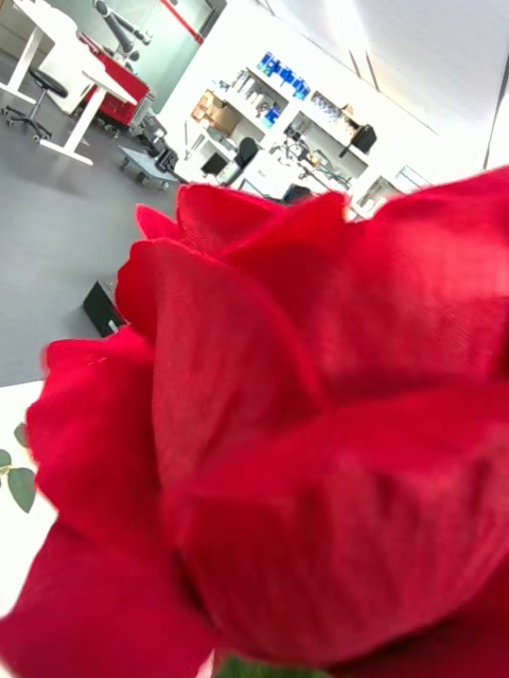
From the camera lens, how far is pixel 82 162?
4.369 m

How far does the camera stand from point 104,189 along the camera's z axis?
419.4 cm

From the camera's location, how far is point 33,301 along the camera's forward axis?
2.206 metres

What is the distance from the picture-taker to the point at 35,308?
2171 millimetres

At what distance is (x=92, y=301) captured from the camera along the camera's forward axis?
2.323m

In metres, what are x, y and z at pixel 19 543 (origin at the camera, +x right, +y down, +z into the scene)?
(-0.255, 0.226, 0.452)

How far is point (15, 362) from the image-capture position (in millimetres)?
1794

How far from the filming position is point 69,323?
7.340ft

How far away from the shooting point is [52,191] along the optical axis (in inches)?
132.29

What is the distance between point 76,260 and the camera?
2806 millimetres
